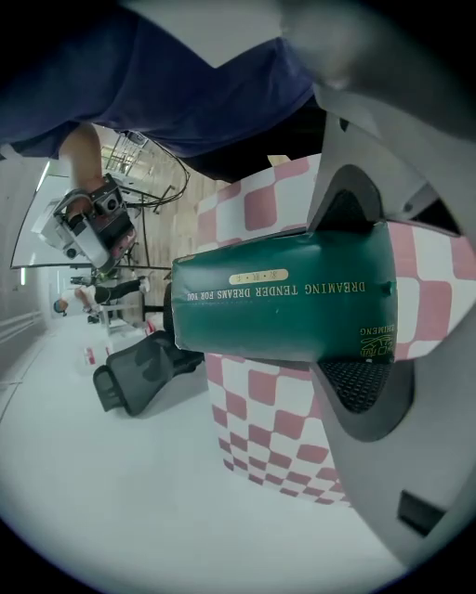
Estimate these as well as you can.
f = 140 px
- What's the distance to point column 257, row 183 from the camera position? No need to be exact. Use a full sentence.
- Point column 257, row 183 lies at roughly 226 millimeters from the camera.
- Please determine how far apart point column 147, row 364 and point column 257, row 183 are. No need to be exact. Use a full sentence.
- A straight line from point column 147, row 364 to point column 257, row 183 would be 1188 millimeters long.
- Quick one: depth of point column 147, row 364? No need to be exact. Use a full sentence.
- The depth of point column 147, row 364 is 863 millimeters.
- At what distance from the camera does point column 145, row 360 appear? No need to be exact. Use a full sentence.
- The distance from the camera to point column 145, row 360 is 881 millimeters.
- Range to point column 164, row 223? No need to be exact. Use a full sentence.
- From the lens, point column 164, row 223 is about 1731 millimeters away.
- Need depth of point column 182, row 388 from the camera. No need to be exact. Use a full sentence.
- Relative to the camera, point column 182, row 388 sits at a depth of 956 millimeters.
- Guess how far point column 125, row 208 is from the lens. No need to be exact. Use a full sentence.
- Point column 125, row 208 lies at roughly 181 millimeters from the camera.
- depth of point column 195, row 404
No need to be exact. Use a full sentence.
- From the lens, point column 195, row 404 is about 822 millimeters away.
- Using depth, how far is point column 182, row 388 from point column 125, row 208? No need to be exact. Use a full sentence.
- From point column 182, row 388 to point column 125, row 208 it is 1199 millimeters.
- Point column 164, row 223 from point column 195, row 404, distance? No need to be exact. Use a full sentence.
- distance from point column 164, row 223 to point column 195, row 404 is roughly 2168 millimeters
